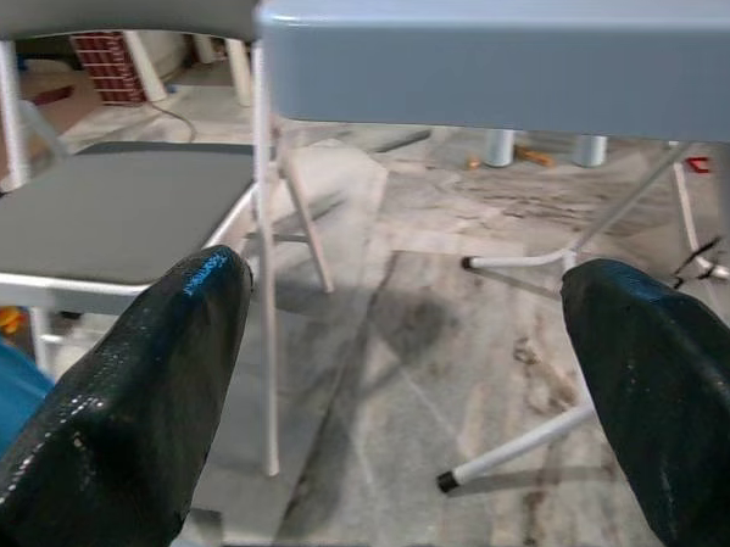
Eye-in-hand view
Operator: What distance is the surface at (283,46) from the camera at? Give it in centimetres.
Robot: 19.3 centimetres
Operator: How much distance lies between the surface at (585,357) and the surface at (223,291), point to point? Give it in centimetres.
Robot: 6.8 centimetres
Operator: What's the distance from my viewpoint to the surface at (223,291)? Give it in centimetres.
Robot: 8.5 centimetres
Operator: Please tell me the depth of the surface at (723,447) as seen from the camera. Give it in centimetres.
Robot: 6.1 centimetres
